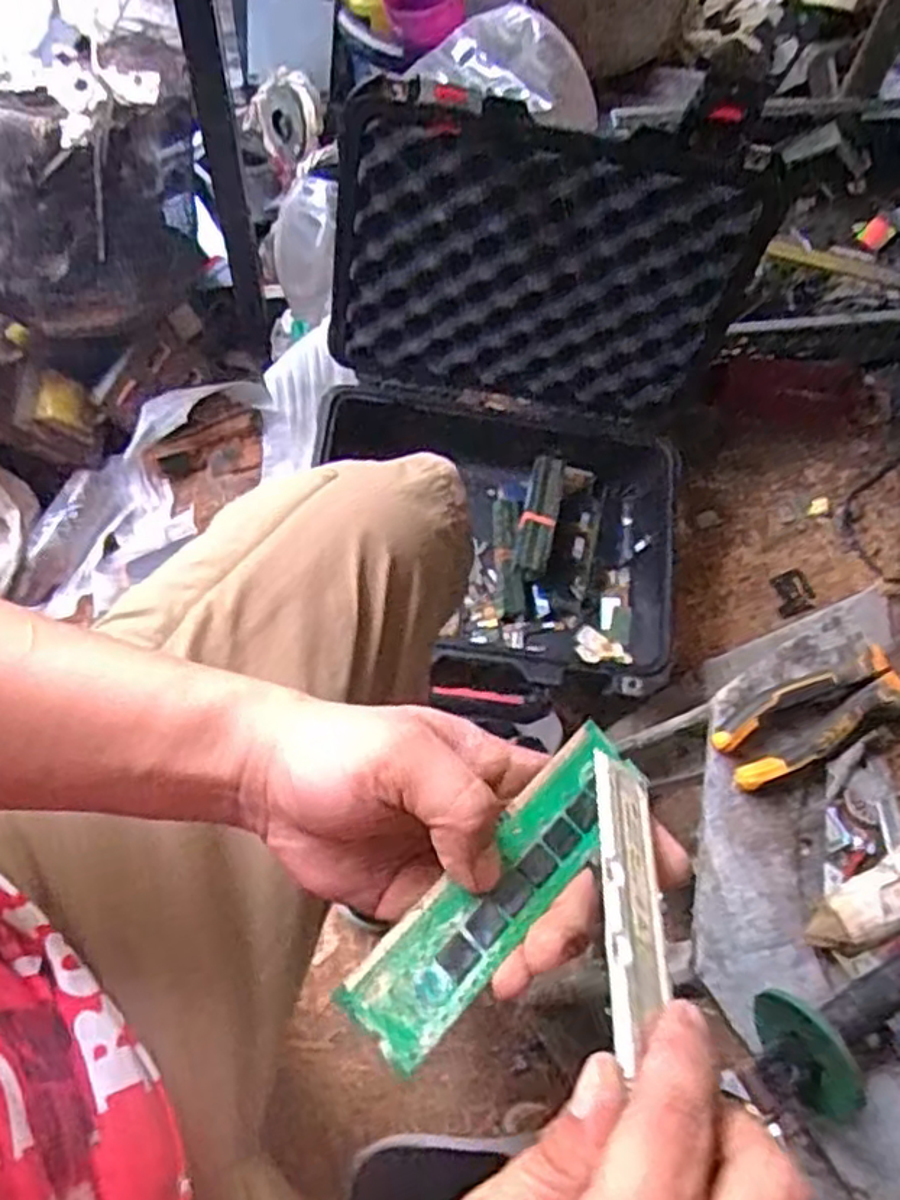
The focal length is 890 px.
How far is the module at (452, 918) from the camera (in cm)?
29.0
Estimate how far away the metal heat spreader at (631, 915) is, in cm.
27.7
